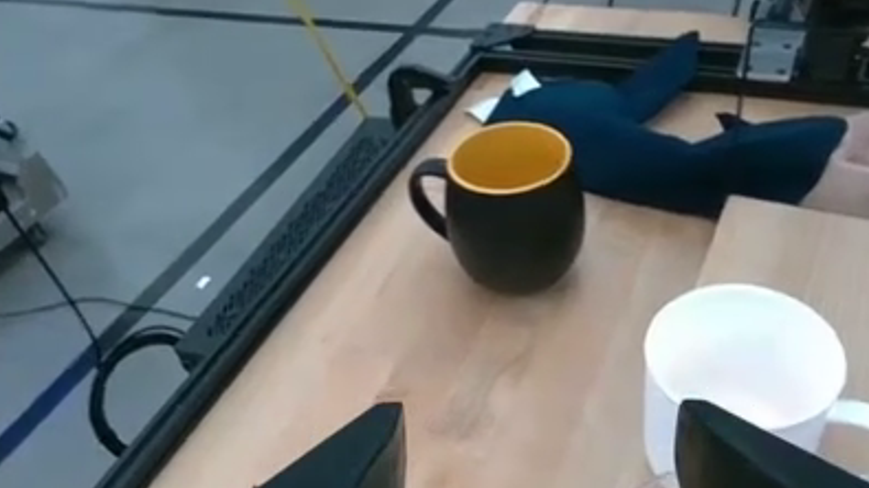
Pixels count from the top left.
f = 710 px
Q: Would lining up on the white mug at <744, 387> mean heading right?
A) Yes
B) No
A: A) Yes
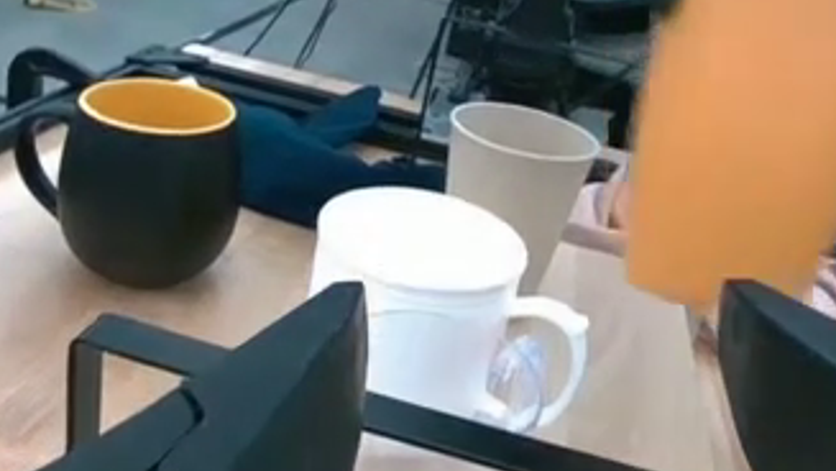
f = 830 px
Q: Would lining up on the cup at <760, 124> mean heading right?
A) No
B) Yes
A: B) Yes
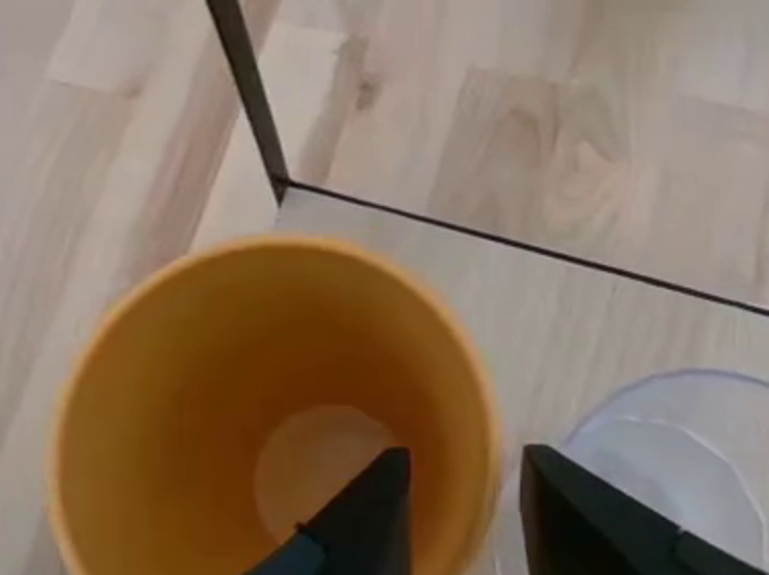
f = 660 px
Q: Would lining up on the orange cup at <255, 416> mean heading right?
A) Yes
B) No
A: B) No
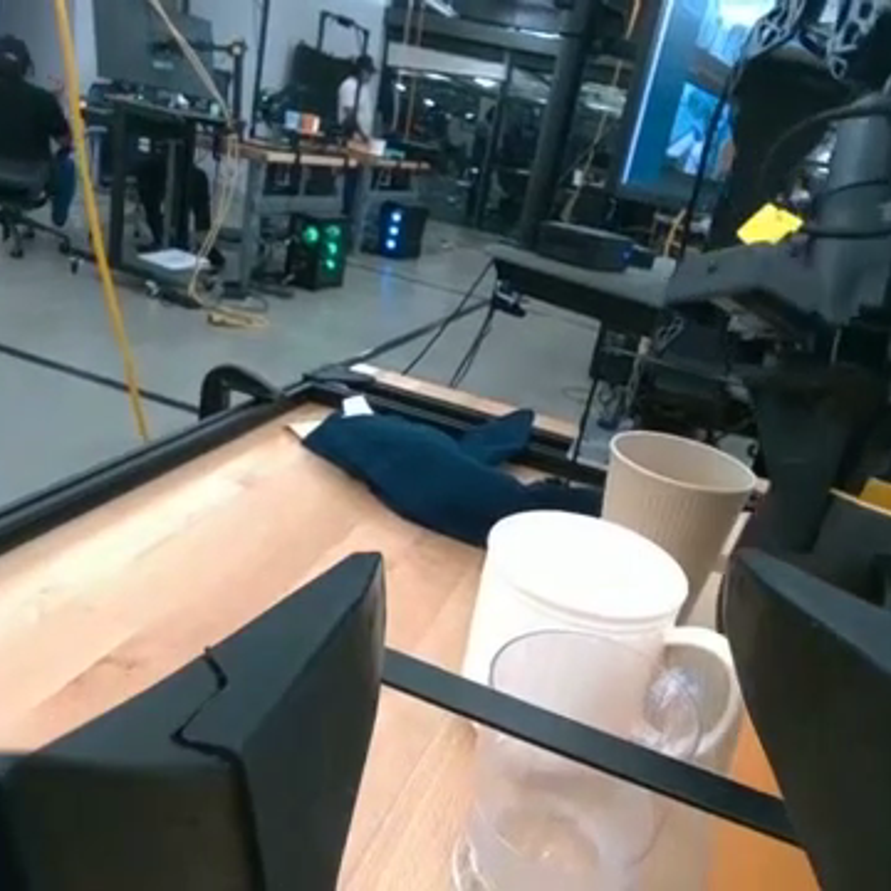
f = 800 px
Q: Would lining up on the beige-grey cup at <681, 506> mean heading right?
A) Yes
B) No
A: A) Yes
